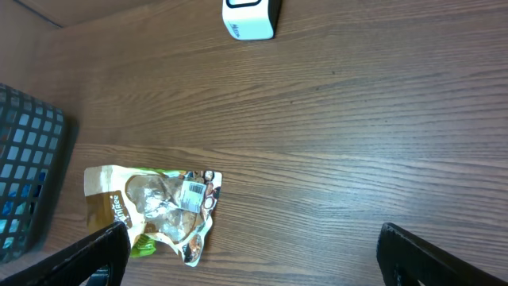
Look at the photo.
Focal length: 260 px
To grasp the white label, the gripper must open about 3cm.
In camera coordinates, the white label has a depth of 45cm.
